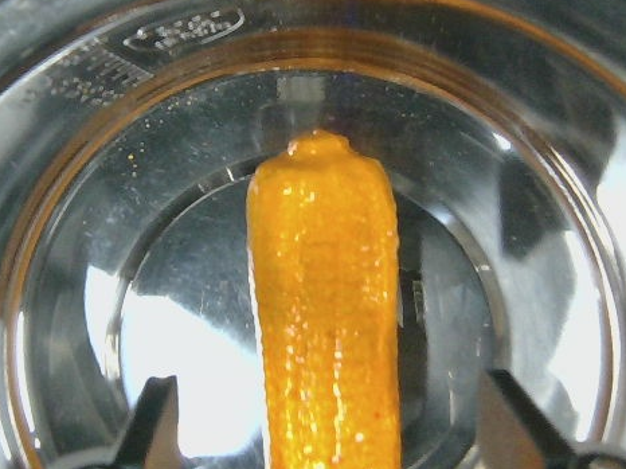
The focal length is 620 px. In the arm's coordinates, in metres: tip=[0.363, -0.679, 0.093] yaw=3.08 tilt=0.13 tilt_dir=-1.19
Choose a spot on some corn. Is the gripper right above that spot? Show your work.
Corn: pixel (324, 309)
Spot straight below the gripper: (325, 373)
Gap right in the image ≈ 0.001 m
Gap up in the image ≈ 0.019 m
Image right, in the arm's axes = (cos(yaw), sin(yaw)) = (cos(3.08), sin(3.08)) = (-0.998, 0.062)
Image up, in the arm's axes = (-sin(yaw), cos(yaw)) = (-0.062, -0.998)
Move = gap right * image right + gap up * image up = 0.001 * (-0.998, 0.062) + 0.019 * (-0.062, -0.998) = (-0.002, -0.019) m
New position = tip + move = (0.363, -0.679) + (-0.002, -0.019) = (0.361, -0.698) m
Length of the move = sqrt((-0.002)^2 + (-0.019)^2) = 0.019 m
Lined up (within 0.02 m)? 0.019 < 0.02, so yes
